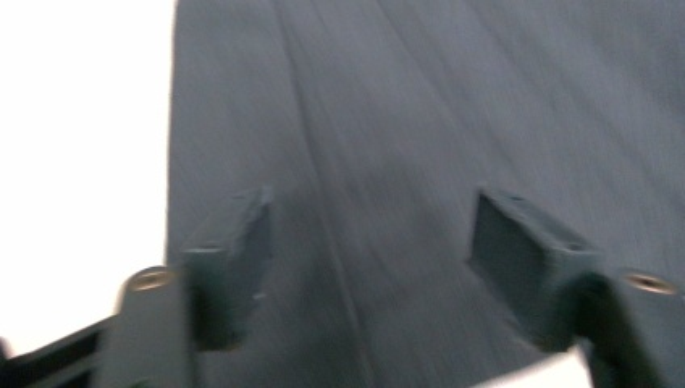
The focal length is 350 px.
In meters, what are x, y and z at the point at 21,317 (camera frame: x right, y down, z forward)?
(-0.126, 0.048, 0.137)

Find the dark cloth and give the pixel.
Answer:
(388, 146)

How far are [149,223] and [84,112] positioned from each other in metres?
0.075

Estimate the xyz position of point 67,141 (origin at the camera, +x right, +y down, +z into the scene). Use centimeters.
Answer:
(-13.4, -2.6, 16.9)

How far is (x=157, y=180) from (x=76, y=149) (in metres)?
0.044

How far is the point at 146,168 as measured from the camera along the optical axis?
16.6 centimetres

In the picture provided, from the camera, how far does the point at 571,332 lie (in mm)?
69

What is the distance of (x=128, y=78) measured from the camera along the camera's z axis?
7.33 inches

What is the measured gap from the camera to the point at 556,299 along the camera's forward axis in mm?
70

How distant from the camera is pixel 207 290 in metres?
0.068

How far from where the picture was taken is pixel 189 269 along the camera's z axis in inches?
2.67

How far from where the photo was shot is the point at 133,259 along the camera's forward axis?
14.5cm

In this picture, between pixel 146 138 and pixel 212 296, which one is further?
pixel 146 138

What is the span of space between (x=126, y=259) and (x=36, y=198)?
54 mm

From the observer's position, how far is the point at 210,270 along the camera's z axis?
6.8cm

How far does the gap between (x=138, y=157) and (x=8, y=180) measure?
0.182 ft
